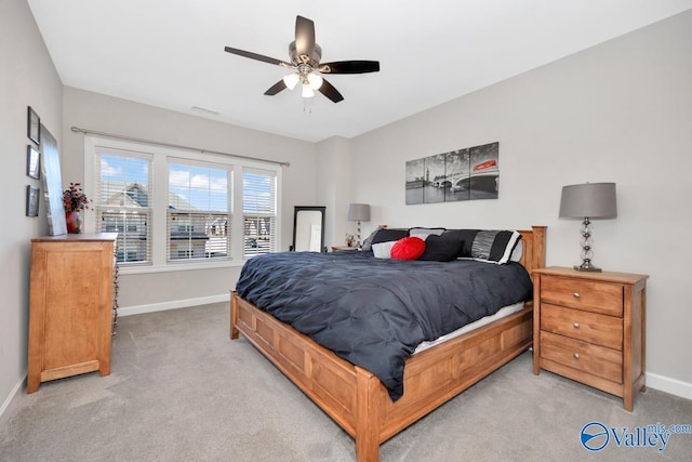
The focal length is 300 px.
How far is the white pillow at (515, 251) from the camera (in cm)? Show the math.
Endpoints: (521, 239), (514, 262)
Real size: about 22.4 cm
Size in pixels = sqrt((521 - 514)^2 + (262 - 239)^2) = 24 px
Depth = focal length * real size / size in pixels = 300 * 22.4 / 24 = 280.0 cm
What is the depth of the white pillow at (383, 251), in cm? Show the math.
Endpoints: (371, 246), (393, 246)
Real size: about 23.5 cm
Size in pixels = 393 - 371 = 22 px
Depth = focal length * real size / size in pixels = 300 * 23.5 / 22 = 320.5 cm
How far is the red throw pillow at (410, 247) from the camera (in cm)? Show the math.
Endpoints: (391, 248), (425, 248)
Real size: about 34.7 cm
Size in pixels = 425 - 391 = 34 px
Depth = focal length * real size / size in pixels = 300 * 34.7 / 34 = 306.2 cm
